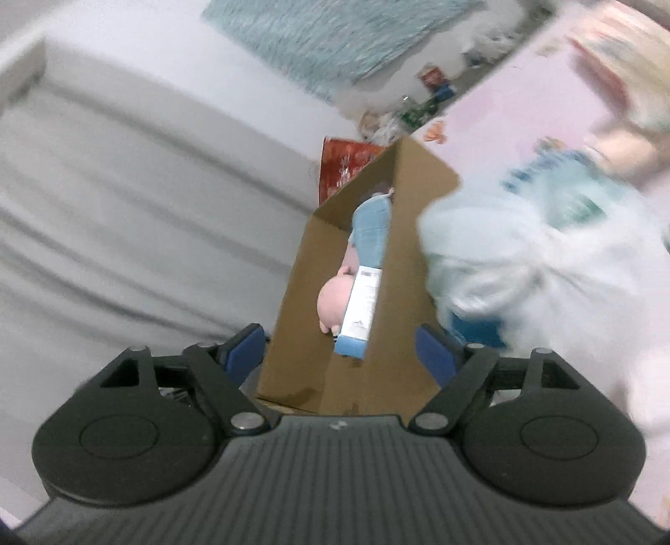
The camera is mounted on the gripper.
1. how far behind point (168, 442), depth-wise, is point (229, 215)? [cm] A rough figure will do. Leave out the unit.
157
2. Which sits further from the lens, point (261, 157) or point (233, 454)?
point (261, 157)
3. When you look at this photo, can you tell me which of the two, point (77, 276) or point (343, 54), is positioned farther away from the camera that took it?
point (343, 54)
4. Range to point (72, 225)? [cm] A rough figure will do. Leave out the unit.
109
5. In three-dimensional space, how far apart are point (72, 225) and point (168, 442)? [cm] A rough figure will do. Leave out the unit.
165
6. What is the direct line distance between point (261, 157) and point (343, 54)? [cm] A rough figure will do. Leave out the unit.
79
